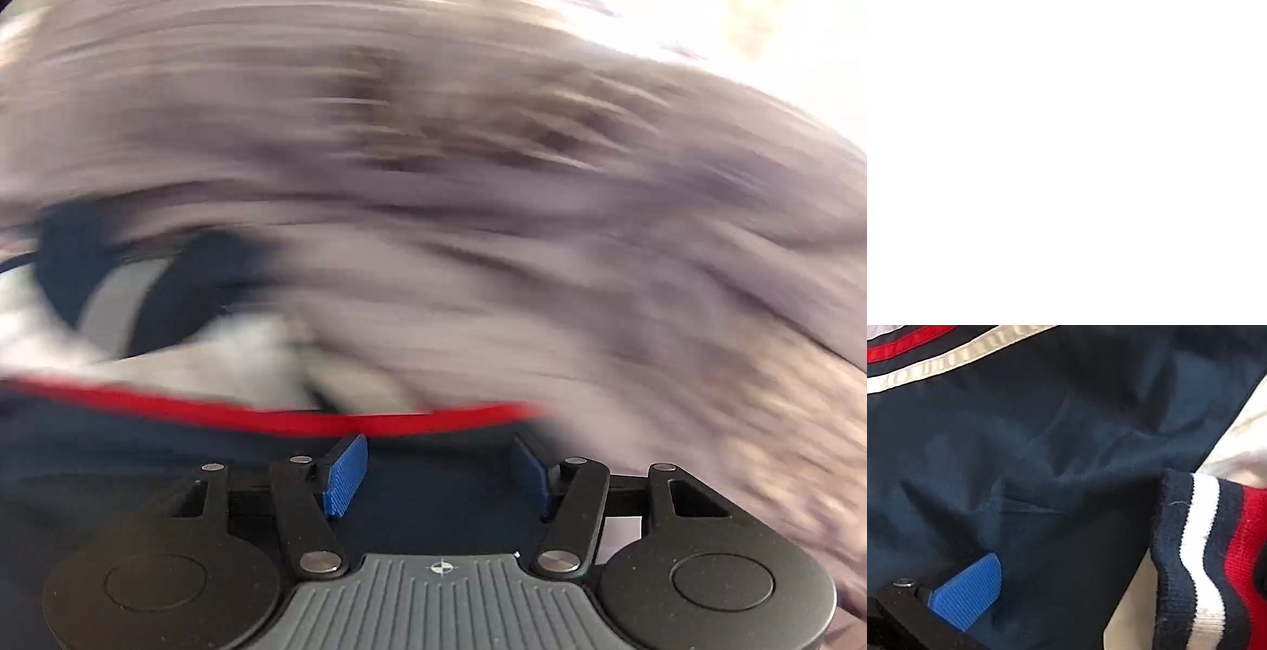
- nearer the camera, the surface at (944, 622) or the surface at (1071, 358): The surface at (944, 622)
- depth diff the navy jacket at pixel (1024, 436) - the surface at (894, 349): -4.8 centimetres
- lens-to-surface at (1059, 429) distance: 15.4 centimetres
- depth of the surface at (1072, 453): 14.6 centimetres
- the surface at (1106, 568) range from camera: 12.8 centimetres
